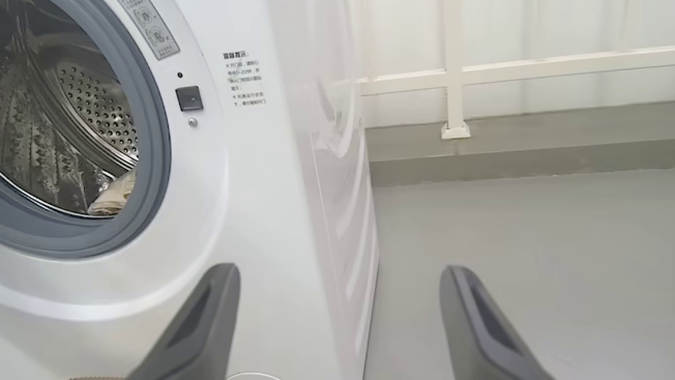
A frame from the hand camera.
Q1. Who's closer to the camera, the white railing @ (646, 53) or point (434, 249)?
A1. point (434, 249)

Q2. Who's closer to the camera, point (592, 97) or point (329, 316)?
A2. point (329, 316)

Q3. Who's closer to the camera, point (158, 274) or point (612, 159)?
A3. point (158, 274)

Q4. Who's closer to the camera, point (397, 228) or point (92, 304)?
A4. point (92, 304)

